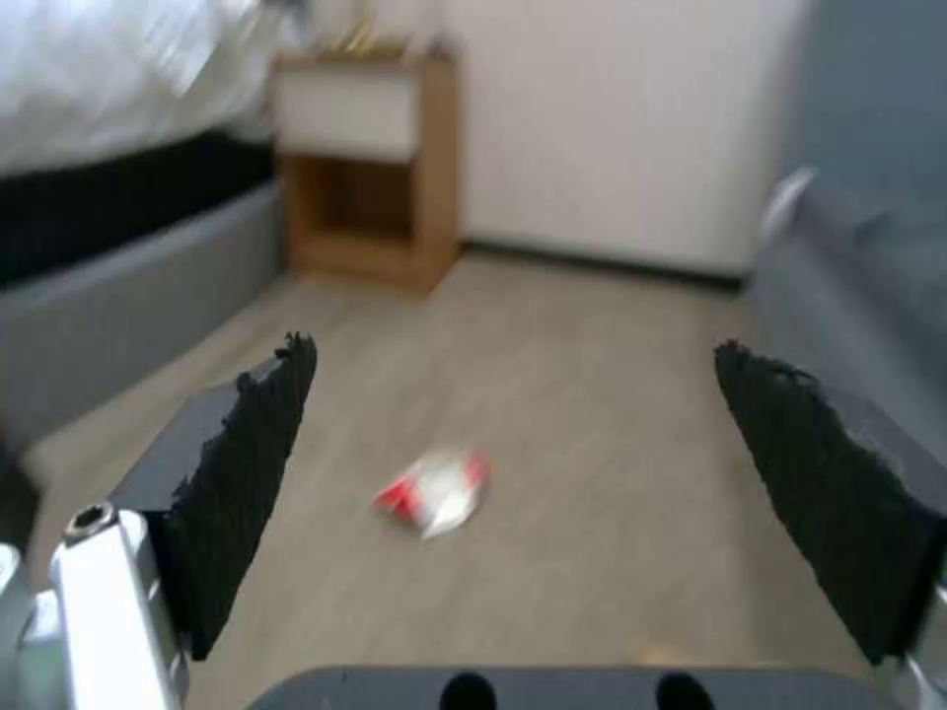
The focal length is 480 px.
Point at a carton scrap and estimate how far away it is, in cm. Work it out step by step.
Location: (434, 489)
Edges: (413, 463), (465, 522)
Size in pixels = √((465 − 413)² + (522 − 463)²) = 79 px
True size ≈ 11.8 cm
Distance = focal length × true size ÷ size in pixels = 480 × 11.8 ÷ 79 = 71.7 cm
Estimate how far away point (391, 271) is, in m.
1.26
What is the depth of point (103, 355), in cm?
86.2
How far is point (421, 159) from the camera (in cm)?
115.7
